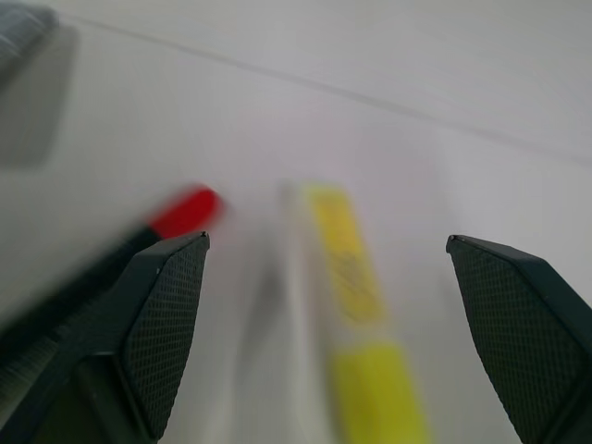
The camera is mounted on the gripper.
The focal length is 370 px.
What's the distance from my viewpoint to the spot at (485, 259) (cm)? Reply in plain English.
The distance from the camera to the spot at (485, 259) comes out to 8.3 cm.
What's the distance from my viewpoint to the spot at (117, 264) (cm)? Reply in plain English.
The distance from the camera to the spot at (117, 264) comes out to 13.0 cm.
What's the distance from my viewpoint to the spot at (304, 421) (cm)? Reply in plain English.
The distance from the camera to the spot at (304, 421) comes out to 11.9 cm.
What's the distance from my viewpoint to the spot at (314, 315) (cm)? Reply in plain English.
The distance from the camera to the spot at (314, 315) comes out to 14.1 cm.
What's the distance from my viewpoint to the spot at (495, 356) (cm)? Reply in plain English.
The distance from the camera to the spot at (495, 356) comes out to 7.7 cm.
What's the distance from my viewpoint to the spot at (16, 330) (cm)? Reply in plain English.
The distance from the camera to the spot at (16, 330) comes out to 11.2 cm.
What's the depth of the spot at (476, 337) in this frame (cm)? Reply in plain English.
The z-distance from the camera to the spot at (476, 337) is 8.5 cm.
